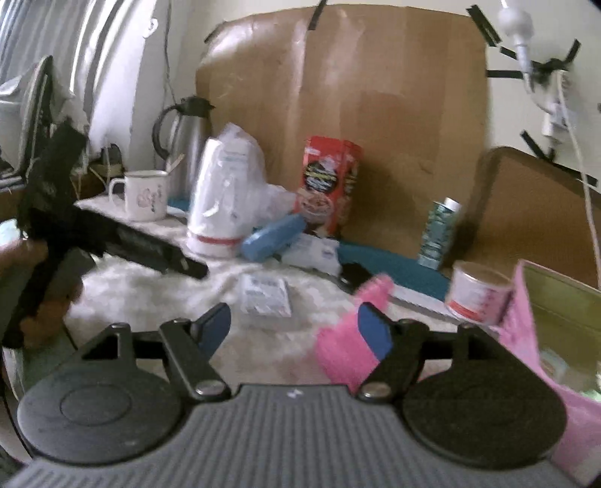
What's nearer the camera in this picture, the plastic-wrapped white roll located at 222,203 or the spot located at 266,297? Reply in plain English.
Of the plastic-wrapped white roll located at 222,203 and the spot located at 266,297, the camera is closer to the spot located at 266,297.
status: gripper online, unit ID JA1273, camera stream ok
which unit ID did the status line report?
Unit ID JA1273
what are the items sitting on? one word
Table
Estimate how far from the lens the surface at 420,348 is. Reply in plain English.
The surface at 420,348 appears at a camera distance of 7 centimetres.
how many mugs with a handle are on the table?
There is one mug.
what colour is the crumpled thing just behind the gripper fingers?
Bright pink
